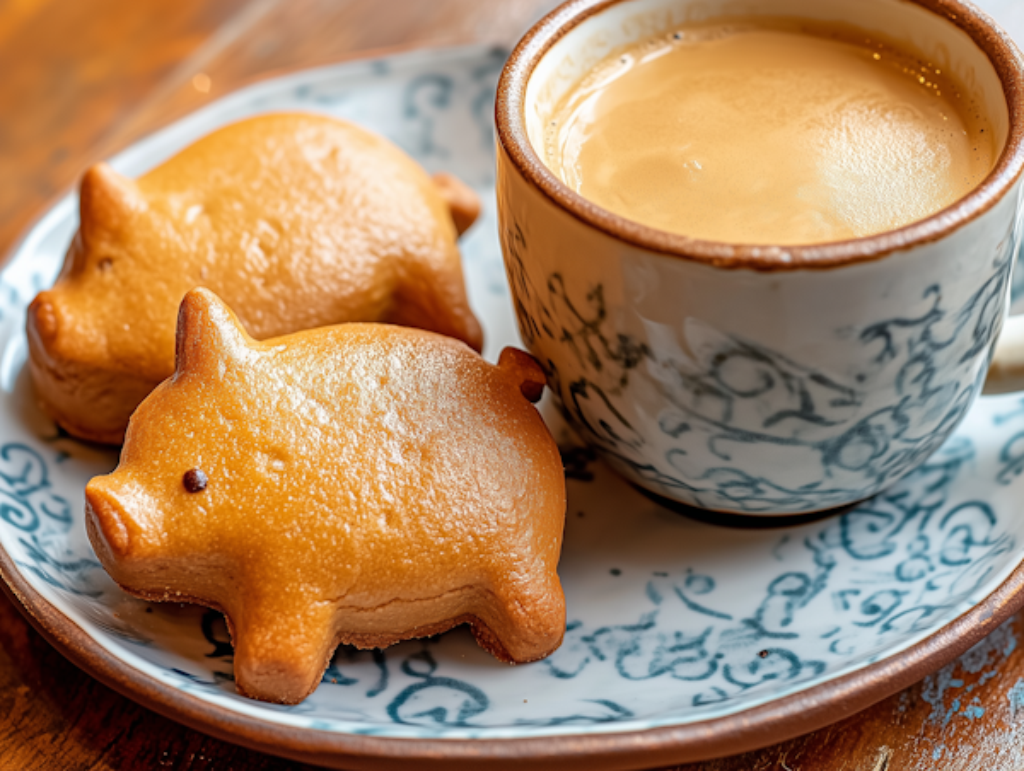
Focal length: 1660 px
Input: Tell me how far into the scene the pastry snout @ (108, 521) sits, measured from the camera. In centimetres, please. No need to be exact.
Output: Roughly 27 centimetres from the viewpoint.
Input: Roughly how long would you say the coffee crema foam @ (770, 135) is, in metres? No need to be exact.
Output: Best guess, 0.08 metres.
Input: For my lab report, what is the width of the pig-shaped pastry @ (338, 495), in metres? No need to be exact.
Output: It measures about 0.08 metres.
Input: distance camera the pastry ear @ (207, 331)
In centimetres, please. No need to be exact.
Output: The pastry ear @ (207, 331) sits about 28 centimetres away.
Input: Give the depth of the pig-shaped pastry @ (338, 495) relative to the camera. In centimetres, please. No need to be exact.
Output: The camera is 27 centimetres from the pig-shaped pastry @ (338, 495).
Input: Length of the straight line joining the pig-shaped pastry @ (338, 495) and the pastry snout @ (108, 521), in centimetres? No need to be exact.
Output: About 4 centimetres.
